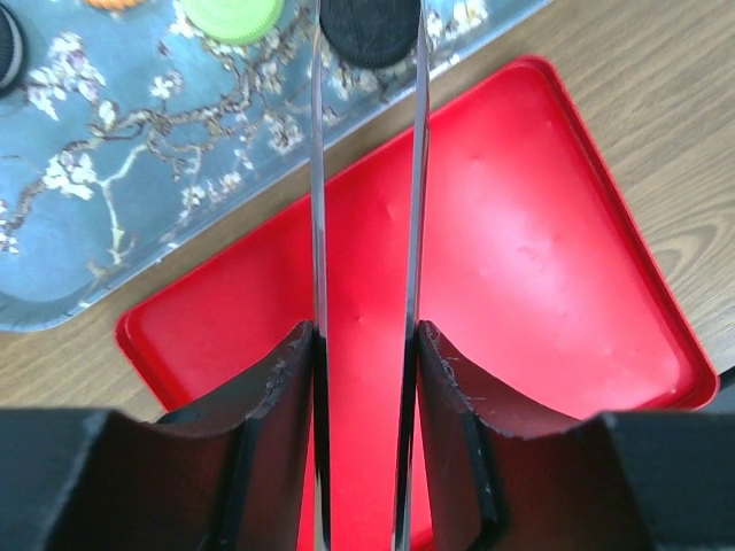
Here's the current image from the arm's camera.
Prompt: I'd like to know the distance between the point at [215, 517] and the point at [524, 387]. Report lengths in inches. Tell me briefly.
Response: ~8 in

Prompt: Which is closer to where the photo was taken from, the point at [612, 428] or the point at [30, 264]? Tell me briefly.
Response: The point at [612, 428].

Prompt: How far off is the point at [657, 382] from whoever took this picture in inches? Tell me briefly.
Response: 9 in, roughly.

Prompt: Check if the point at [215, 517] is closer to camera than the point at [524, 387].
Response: yes

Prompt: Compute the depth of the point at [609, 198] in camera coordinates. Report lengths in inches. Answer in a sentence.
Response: The point at [609, 198] sits about 9 in away.

